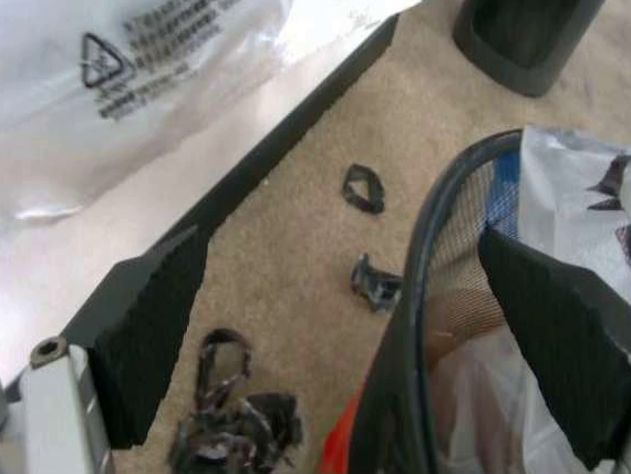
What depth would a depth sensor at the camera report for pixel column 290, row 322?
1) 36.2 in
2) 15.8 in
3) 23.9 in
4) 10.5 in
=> 2) 15.8 in
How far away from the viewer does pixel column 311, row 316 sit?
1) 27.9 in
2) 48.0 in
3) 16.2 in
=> 3) 16.2 in
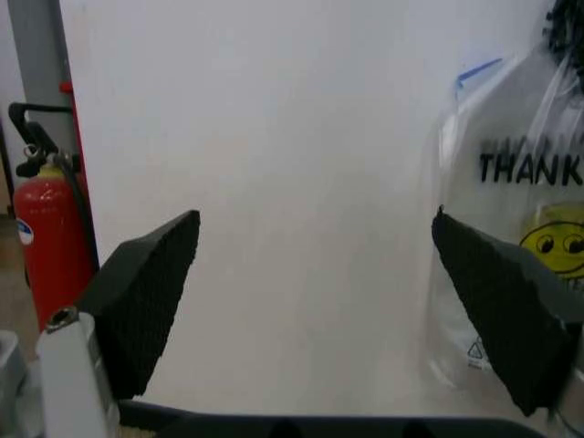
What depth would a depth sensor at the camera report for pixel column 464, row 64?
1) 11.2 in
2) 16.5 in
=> 2) 16.5 in
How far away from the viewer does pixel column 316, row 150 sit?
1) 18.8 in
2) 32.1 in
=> 1) 18.8 in
